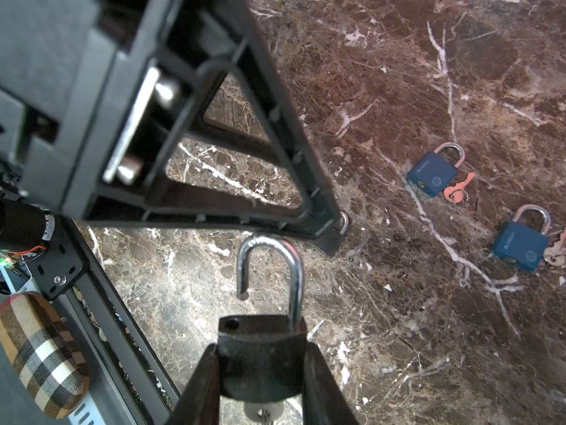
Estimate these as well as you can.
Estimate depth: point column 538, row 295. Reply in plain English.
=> In camera coordinates, point column 538, row 295 has a depth of 0.27 m.
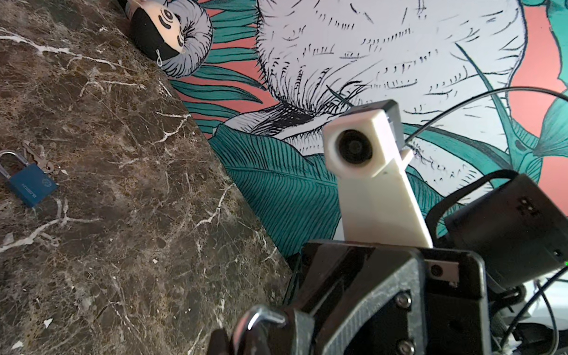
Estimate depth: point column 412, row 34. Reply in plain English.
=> In camera coordinates, point column 412, row 34 has a depth of 0.63 m.
